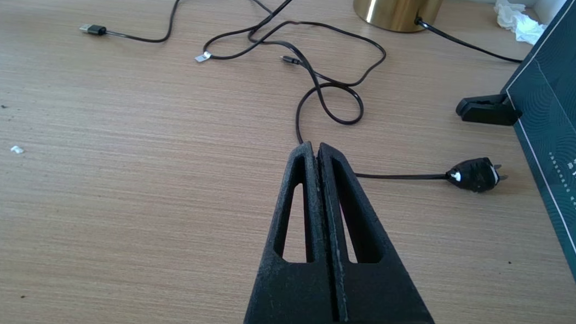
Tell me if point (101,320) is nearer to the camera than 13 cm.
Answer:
No.
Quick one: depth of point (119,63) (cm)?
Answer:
I'd estimate 40.5 cm.
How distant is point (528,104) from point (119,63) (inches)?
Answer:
Straight line: 18.0 in.
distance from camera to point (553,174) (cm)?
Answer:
I'd say 32.9 cm.
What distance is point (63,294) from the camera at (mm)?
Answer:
251 mm from the camera.
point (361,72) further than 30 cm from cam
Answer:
Yes.
